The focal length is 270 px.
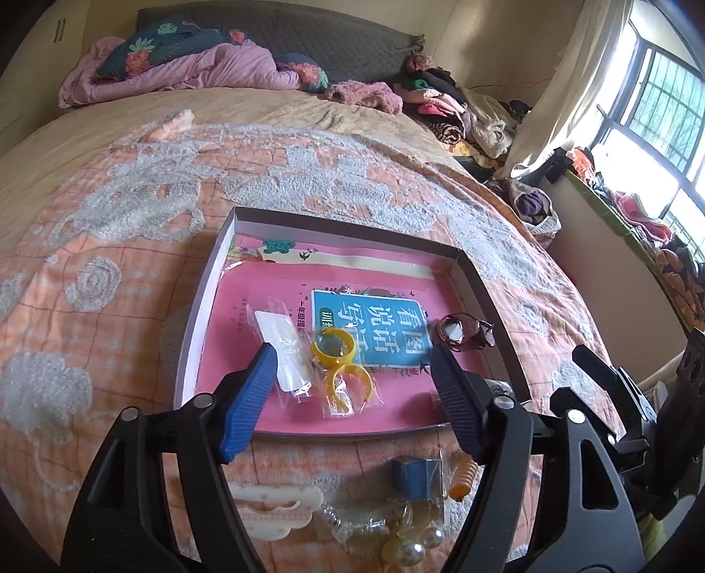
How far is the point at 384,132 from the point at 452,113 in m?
0.789

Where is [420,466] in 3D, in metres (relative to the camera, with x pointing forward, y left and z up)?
(0.148, -0.046, -0.125)

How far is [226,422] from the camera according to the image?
0.212 feet

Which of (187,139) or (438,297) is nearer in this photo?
(438,297)

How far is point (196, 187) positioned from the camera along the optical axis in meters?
0.332

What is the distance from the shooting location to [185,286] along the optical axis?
0.226 meters

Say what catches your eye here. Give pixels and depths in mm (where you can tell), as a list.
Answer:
- small blue box (417,476): 145 mm
- bagged yellow rings (342,369)

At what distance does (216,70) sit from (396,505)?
1512 millimetres

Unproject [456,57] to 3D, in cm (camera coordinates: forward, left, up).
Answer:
(155.8, -87.0, 185.4)

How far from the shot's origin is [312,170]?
471mm

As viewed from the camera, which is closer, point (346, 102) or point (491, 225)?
point (491, 225)

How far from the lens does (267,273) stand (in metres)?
0.271

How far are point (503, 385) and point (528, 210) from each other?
144.7 cm

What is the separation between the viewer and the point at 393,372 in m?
0.232

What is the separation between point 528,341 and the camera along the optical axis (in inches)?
12.30

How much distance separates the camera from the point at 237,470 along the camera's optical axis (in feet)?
0.462

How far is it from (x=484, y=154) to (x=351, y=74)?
104.5cm

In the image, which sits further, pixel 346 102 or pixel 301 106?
pixel 346 102
